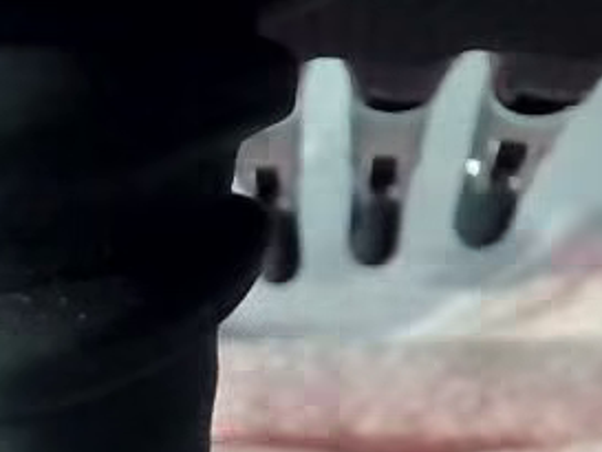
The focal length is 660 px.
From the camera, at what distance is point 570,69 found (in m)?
0.097

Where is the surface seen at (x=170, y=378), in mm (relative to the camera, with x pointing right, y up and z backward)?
(-12, -15, -63)

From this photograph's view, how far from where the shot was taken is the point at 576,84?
0.102 metres

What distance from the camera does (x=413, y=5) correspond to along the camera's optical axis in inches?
3.18

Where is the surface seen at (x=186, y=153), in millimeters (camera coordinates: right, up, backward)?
(-9, 6, -57)

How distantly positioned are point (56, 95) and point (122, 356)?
0.071ft

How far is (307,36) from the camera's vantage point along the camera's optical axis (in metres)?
0.085

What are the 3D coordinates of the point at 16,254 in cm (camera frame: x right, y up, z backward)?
(-2.2, -0.2, -5.3)

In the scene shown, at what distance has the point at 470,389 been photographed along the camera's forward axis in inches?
8.53

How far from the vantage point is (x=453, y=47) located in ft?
0.295

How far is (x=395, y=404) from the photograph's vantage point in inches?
8.45

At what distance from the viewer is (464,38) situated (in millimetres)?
88

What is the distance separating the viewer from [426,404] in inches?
8.48
